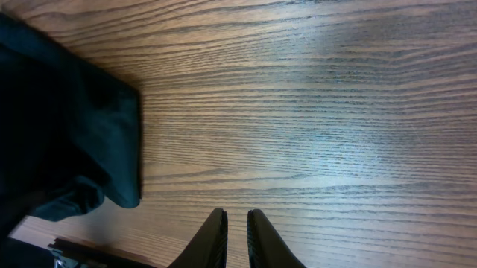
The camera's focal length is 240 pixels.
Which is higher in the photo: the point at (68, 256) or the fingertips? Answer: The fingertips
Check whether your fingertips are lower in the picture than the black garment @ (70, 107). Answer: Yes
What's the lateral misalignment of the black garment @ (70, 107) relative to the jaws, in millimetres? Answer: Left by 153 mm
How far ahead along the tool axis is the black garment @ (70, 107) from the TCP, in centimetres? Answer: 13.6 cm
